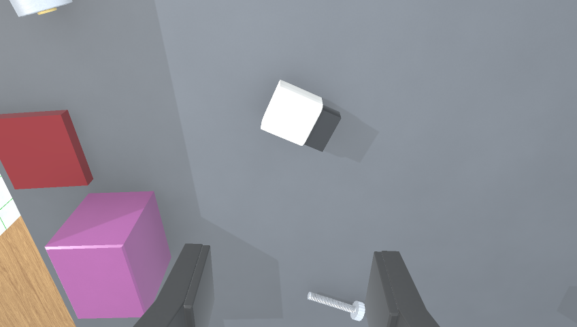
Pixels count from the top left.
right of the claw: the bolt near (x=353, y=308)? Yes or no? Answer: yes
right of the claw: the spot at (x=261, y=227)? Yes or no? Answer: no
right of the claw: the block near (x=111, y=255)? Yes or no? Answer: no
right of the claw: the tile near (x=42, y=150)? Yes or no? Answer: no
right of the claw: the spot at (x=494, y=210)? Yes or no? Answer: yes
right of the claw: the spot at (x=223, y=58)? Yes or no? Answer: no
